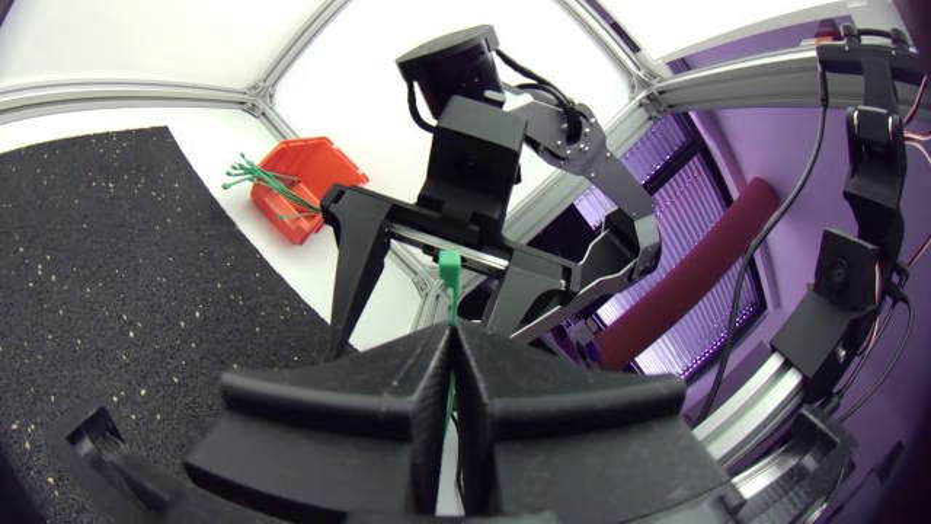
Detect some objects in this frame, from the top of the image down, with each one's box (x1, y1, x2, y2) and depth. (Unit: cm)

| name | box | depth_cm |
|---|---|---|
| window blind | [576, 118, 762, 377] | 228.5 |
| orange plastic bin | [250, 137, 368, 245] | 65.9 |
| dark red cylinder | [595, 179, 778, 370] | 186.8 |

